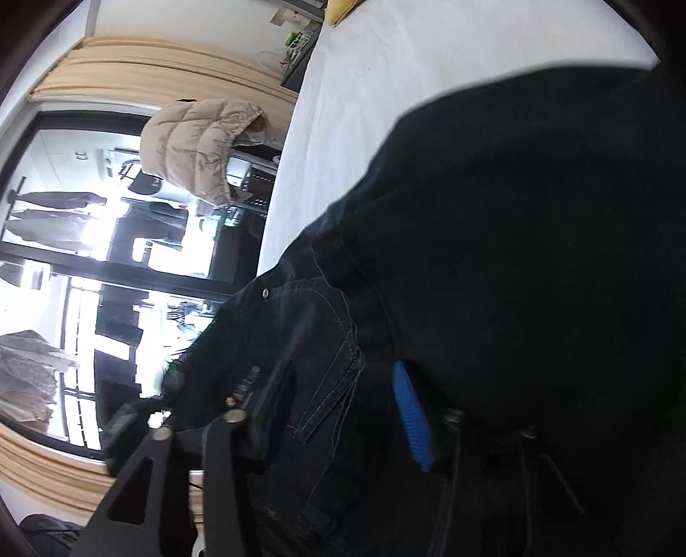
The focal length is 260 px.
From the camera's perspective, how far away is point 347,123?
0.839 feet

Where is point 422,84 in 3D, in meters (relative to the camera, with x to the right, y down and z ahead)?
(0.068, -0.179, 0.162)

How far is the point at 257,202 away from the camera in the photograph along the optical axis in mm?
1361

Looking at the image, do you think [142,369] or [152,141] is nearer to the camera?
[152,141]

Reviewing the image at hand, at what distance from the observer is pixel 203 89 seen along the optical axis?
95.8cm

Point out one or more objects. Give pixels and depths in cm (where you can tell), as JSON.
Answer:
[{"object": "beige puffer jacket", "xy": [201, 145], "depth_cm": 88.2}, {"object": "pants", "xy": [514, 256]}]

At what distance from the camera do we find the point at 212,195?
40.65 inches

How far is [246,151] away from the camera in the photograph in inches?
45.78

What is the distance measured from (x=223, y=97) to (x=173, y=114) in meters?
0.363

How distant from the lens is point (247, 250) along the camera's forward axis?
1533 mm

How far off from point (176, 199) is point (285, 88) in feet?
4.110

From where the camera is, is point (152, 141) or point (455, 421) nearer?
point (455, 421)

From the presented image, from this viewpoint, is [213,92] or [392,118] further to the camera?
[213,92]

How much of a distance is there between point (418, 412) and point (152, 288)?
3.939 ft

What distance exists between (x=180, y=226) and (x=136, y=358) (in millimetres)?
1249

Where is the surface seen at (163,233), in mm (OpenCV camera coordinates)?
(-1582, -551, 1898)

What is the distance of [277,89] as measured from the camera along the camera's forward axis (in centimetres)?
119.3

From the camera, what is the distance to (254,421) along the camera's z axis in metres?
0.078
